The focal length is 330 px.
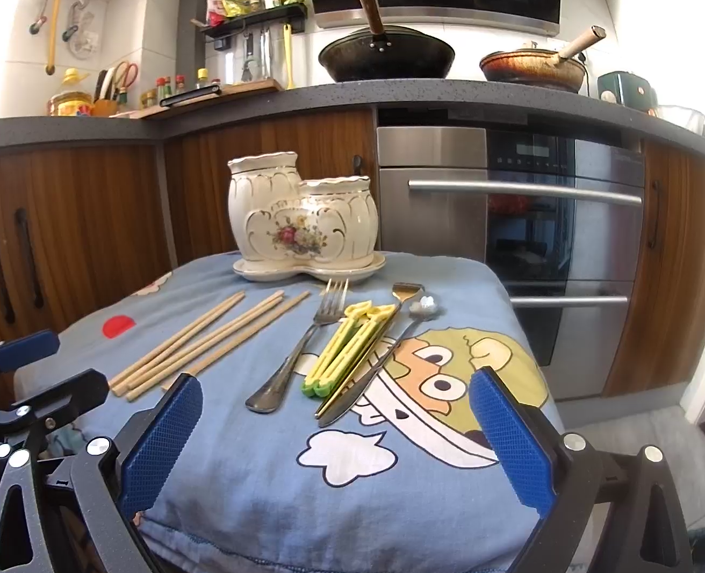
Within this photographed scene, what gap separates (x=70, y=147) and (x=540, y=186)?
81.2 cm

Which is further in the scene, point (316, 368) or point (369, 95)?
point (369, 95)

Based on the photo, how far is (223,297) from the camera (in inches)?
13.48

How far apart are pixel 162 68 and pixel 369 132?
0.97 meters

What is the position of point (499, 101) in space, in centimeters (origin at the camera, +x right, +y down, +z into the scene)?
(25.9, -31.8, 46.9)

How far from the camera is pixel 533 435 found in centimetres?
7.1

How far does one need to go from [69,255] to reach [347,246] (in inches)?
18.30

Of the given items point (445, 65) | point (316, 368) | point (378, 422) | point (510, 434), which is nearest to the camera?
point (510, 434)

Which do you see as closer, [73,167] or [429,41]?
[73,167]

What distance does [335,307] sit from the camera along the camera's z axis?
317 mm

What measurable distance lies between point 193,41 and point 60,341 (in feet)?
4.14

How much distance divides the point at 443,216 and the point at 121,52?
4.088ft

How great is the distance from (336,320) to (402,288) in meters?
0.07

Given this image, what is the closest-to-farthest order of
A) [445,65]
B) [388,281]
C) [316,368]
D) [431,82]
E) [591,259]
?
1. [316,368]
2. [388,281]
3. [431,82]
4. [591,259]
5. [445,65]

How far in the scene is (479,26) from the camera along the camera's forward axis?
859mm

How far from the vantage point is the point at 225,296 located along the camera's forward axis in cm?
34.6

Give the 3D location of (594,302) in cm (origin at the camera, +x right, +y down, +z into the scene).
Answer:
(49.1, 3.5, 54.2)

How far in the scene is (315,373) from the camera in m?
0.20

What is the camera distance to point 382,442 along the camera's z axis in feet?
0.50

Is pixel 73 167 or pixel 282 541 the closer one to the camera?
pixel 282 541

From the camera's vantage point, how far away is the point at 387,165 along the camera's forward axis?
567 mm

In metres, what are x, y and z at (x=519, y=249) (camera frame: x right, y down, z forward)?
(0.324, -0.071, 0.580)

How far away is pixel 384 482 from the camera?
0.13 m
